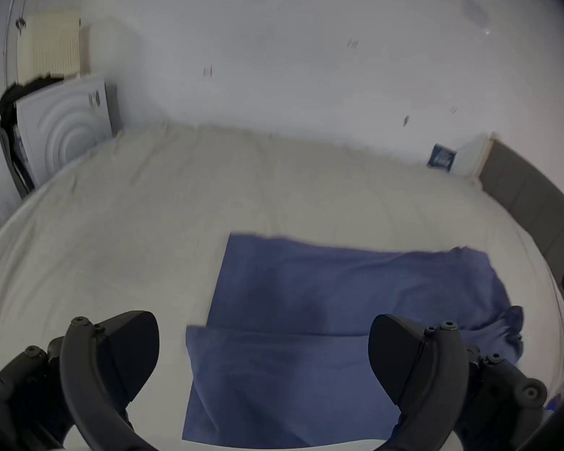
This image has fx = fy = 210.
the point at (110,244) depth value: 11.3in
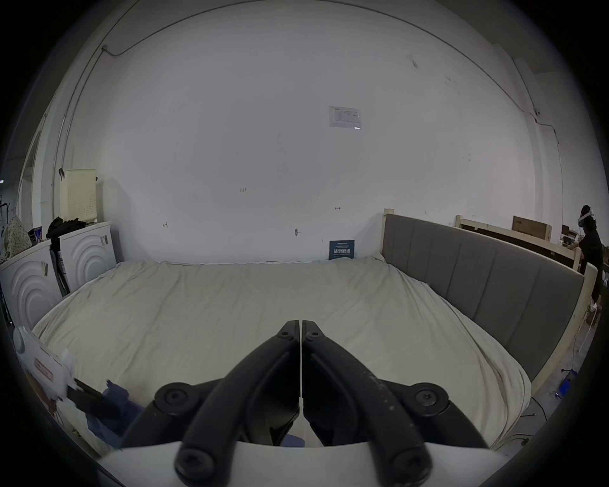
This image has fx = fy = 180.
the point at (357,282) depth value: 31.8in
